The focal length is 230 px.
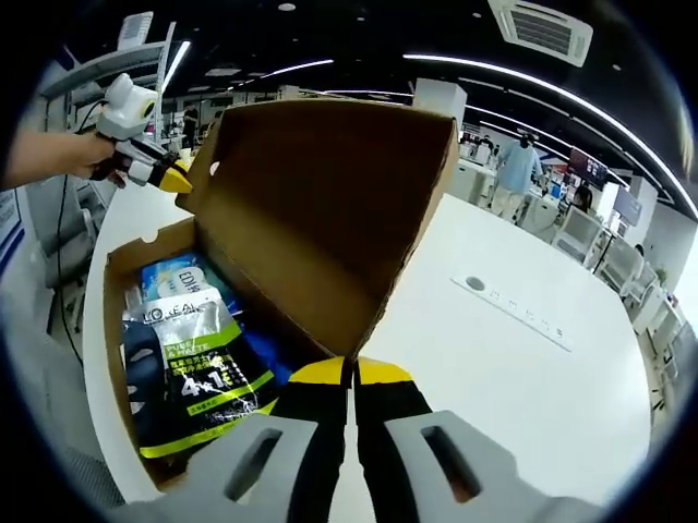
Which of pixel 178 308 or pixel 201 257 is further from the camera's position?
pixel 201 257

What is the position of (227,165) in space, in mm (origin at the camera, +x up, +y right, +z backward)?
(115, -153, -240)

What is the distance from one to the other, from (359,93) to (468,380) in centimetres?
713.3

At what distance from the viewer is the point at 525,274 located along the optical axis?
436mm

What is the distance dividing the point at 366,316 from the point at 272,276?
87 mm

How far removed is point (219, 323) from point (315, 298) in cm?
10.4

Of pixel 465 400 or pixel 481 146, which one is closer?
pixel 465 400

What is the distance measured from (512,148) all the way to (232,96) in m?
6.689

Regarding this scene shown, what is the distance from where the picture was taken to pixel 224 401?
0.376 ft

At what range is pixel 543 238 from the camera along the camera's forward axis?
2.005m

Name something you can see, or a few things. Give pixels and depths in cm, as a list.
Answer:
- white desk [514,361]: 23.7 cm

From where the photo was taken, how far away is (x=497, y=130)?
466.0 centimetres

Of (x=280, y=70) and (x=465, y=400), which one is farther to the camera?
(x=280, y=70)

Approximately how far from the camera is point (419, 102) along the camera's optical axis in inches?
175.63

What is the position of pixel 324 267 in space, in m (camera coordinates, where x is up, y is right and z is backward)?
(-0.007, -0.018, -0.159)

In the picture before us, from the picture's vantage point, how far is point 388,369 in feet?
0.304

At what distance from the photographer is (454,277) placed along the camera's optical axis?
1.283 feet

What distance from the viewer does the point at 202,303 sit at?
7.76 inches
